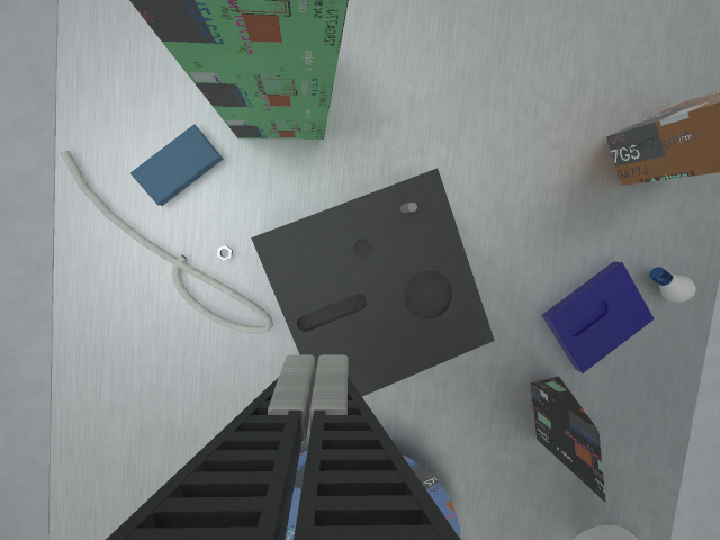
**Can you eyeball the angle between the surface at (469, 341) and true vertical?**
90°.

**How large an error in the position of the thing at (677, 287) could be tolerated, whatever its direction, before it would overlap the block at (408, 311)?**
16 centimeters.

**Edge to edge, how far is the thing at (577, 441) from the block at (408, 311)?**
8 centimeters.

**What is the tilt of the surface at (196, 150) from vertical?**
90°.

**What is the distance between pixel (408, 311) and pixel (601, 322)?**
18 centimeters.

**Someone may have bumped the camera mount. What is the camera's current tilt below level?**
80°.

